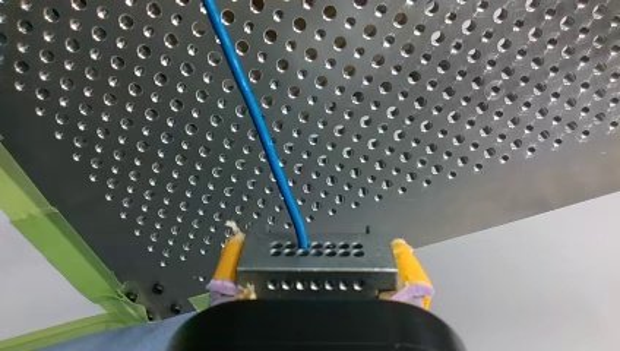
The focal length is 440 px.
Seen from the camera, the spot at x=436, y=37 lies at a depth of 29 cm.
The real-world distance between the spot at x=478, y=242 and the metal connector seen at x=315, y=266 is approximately 32 cm.
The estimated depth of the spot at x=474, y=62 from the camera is 30 cm.
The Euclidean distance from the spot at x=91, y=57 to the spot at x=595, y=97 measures 35 cm.
